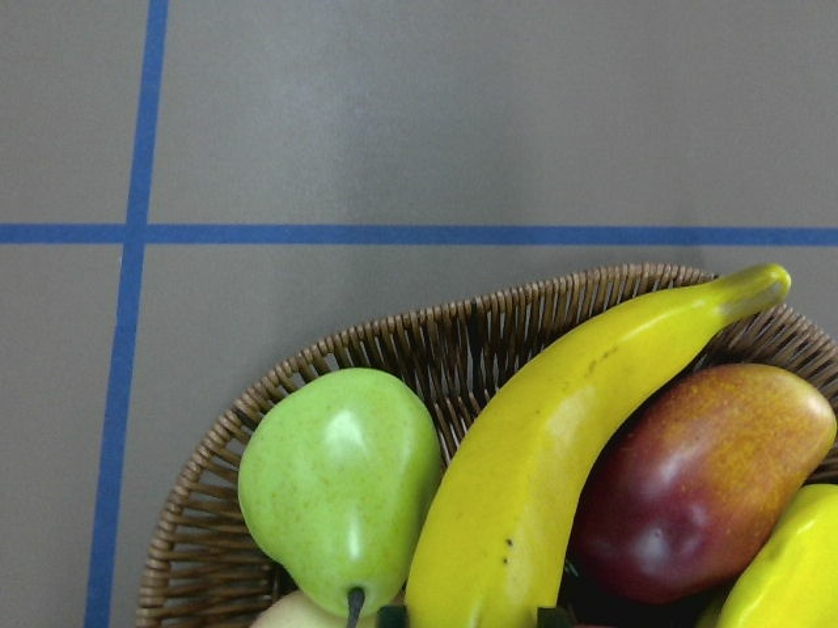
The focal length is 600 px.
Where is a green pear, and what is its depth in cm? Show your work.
Position in the image: (341, 484)
Edge pixels: (276, 559), (426, 409)
Apparent span = sqrt((426 - 276)^2 + (559 - 409)^2) = 212 px
Actual span ≈ 7.1 cm
Depth = focal length * actual span / apparent span = 600 * 7.1 / 212 = 20.1 cm
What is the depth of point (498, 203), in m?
0.305
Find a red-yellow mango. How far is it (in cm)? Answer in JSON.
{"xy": [709, 476], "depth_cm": 20.3}
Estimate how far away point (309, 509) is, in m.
0.194
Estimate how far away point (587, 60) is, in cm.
32.8
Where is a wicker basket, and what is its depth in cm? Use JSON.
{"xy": [434, 343], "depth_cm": 26.1}
